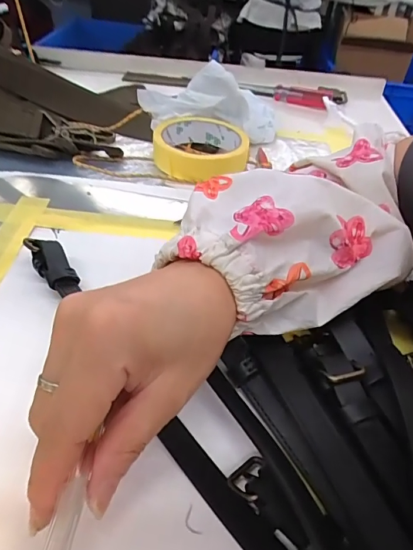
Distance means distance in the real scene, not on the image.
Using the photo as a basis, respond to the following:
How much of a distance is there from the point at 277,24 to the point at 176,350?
8.218ft

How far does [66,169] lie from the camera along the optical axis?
0.388 m

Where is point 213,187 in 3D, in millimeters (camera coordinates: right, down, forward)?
(4, -51, 246)

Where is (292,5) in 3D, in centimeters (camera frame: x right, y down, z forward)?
(44.6, -139.9, 217.5)

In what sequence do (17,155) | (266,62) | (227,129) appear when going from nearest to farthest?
(17,155) < (227,129) < (266,62)

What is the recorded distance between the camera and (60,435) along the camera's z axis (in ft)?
0.481

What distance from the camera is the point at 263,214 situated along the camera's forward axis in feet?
0.664

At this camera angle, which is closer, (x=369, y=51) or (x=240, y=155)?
(x=240, y=155)

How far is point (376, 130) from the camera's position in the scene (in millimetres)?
297

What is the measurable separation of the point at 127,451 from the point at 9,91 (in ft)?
1.464

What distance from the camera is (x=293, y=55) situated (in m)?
2.166

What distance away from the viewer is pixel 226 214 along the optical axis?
0.226 metres

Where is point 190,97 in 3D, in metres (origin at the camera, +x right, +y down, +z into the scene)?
(-0.017, -0.185, 0.438)

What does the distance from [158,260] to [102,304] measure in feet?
0.190

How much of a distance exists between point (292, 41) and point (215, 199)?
7.658ft

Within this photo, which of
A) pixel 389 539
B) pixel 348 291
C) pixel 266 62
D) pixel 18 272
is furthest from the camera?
pixel 266 62

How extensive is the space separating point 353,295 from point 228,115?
30.6 cm

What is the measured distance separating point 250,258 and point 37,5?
283.1 cm

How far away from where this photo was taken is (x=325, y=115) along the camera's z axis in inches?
22.60

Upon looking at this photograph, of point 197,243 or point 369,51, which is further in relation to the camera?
point 369,51

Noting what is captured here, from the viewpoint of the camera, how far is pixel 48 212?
0.338 m

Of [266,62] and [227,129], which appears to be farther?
[266,62]

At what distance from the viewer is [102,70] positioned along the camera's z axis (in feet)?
2.107
